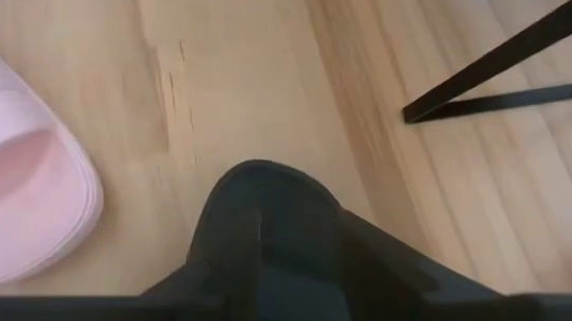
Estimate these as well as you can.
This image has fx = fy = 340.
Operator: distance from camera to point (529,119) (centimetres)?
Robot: 24.9 centimetres
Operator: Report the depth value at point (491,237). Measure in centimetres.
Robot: 22.3 centimetres
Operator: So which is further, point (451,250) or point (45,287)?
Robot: point (451,250)
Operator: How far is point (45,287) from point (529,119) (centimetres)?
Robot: 32.7 centimetres
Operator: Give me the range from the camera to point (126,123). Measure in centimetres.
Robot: 20.5 centimetres
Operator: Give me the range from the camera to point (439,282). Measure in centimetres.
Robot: 6.3 centimetres
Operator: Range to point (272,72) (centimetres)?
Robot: 22.8 centimetres
